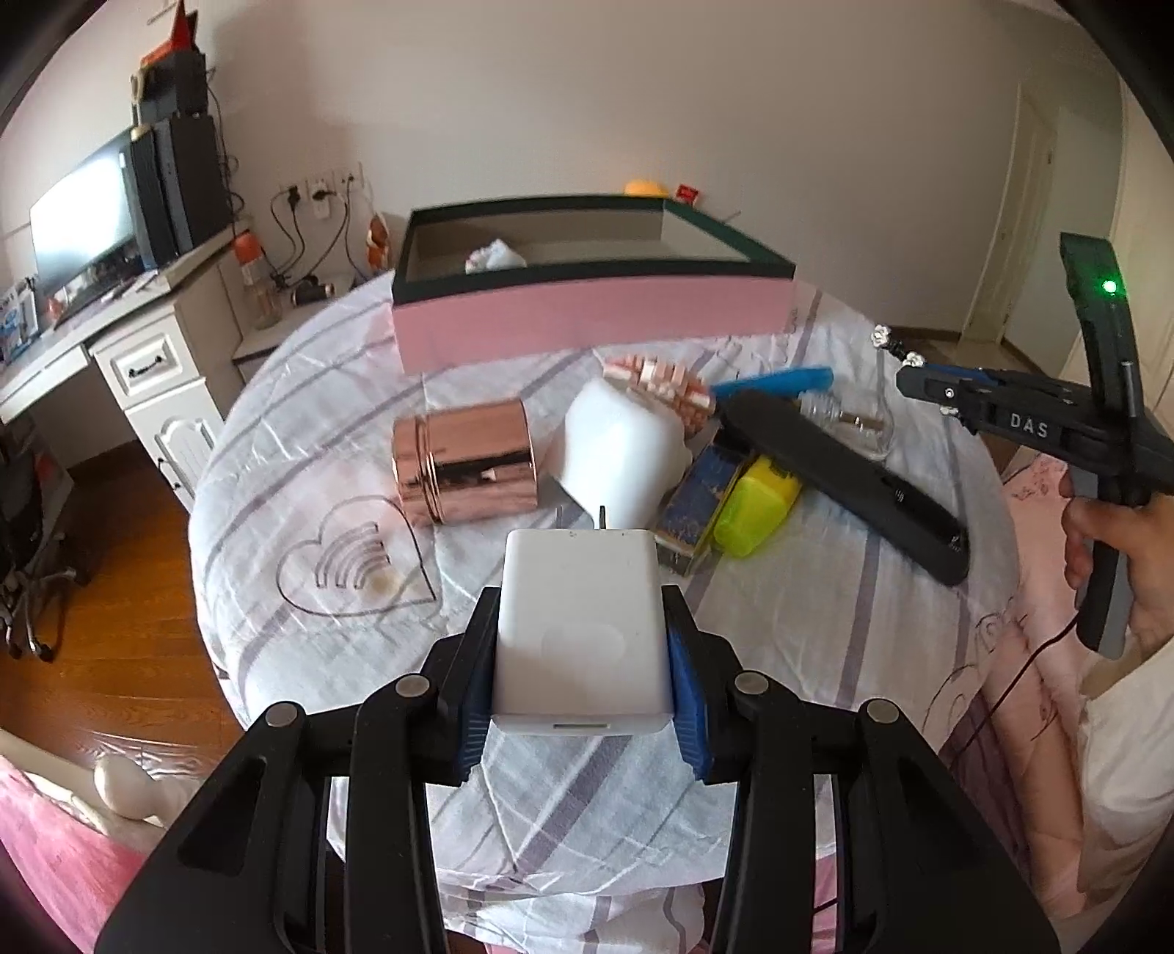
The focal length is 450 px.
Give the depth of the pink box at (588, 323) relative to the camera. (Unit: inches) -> around 10.6 inches
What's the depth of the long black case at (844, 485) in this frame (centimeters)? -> around 17.4 centimeters
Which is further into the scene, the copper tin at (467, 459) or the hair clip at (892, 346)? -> the hair clip
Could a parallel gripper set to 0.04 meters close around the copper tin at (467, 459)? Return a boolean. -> false
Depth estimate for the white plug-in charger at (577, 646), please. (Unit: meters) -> around 0.093 meters
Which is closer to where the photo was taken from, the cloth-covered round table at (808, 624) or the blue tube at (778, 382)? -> the cloth-covered round table
